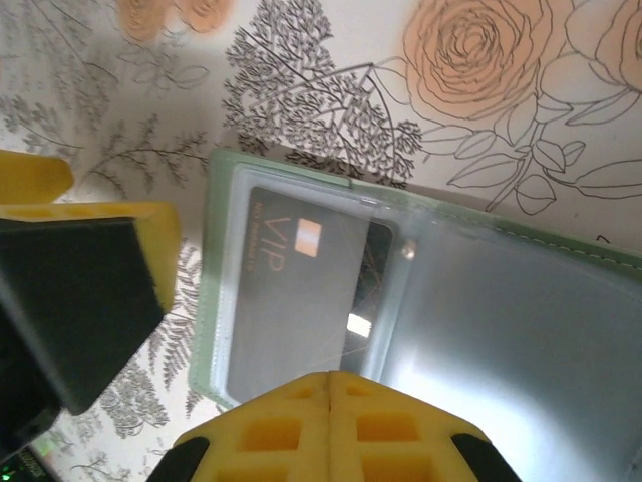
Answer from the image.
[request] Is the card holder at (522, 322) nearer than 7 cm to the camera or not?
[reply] No
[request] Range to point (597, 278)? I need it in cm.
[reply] It's about 9.2 cm away.
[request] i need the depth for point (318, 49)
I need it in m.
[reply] It's about 0.125 m away.
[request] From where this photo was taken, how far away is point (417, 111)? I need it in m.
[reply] Somewhere near 0.110 m.
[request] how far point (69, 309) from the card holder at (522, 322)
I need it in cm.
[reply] I get 11.8 cm.
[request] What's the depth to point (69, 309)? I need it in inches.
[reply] I'd estimate 4.0 in.
